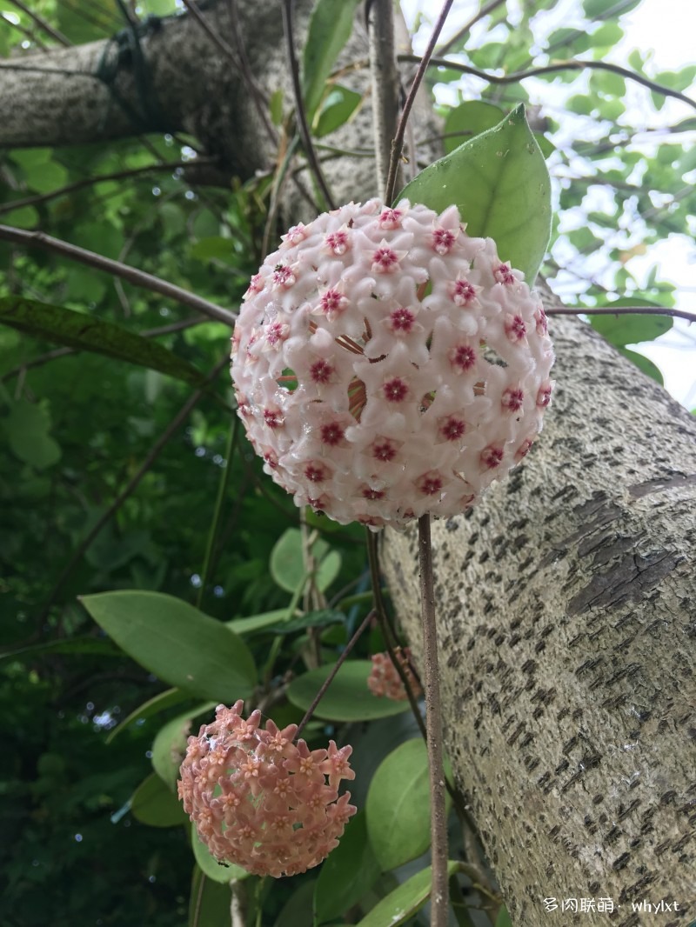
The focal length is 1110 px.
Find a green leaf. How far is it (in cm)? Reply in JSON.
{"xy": [177, 643], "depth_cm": 35.7}
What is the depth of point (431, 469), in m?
0.262
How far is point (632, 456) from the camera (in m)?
0.310
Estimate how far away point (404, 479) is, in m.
0.263
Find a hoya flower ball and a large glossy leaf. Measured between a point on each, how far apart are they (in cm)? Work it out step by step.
Hoya flower ball: at (391, 363), depth ≈ 25.3 cm
Large glossy leaf: at (495, 190), depth ≈ 28.0 cm
Offset across the image ≈ 5.4 cm
Depth offset = 28.0 − 25.3 = 2.7 cm
Distance = √(offset across the image² + depth offset²) = √(5.4² + 2.7²) = 6.0 cm
